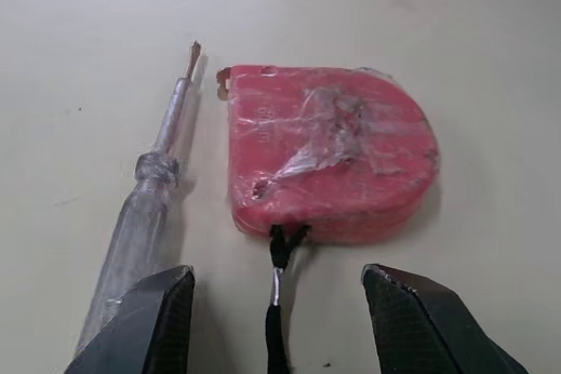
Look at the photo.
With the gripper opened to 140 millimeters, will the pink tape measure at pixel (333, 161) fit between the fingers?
yep
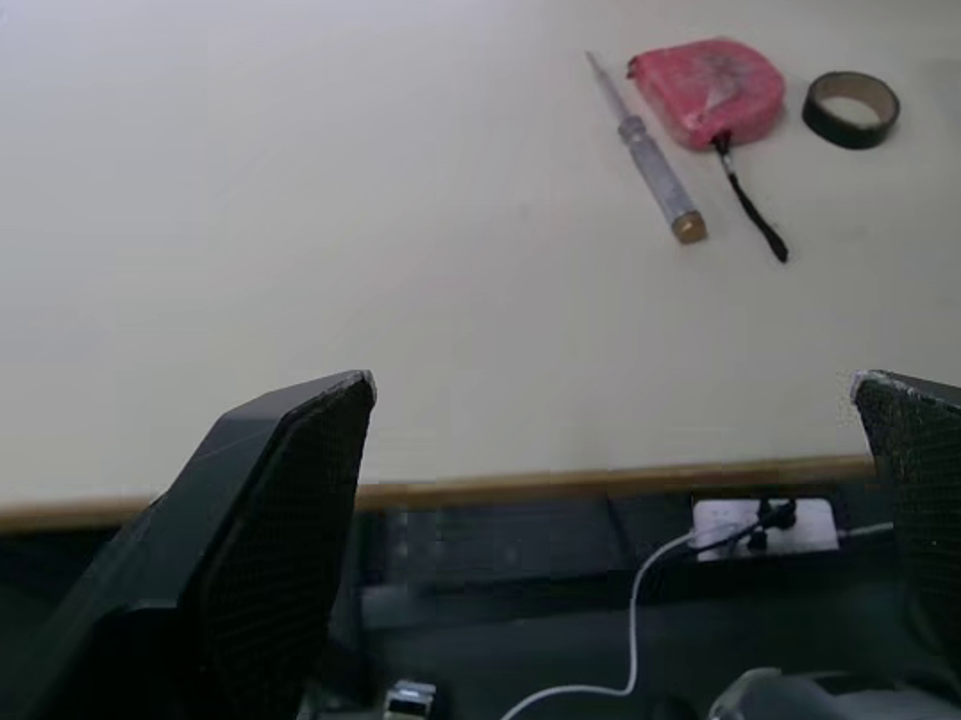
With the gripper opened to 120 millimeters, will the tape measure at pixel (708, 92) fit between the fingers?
yep
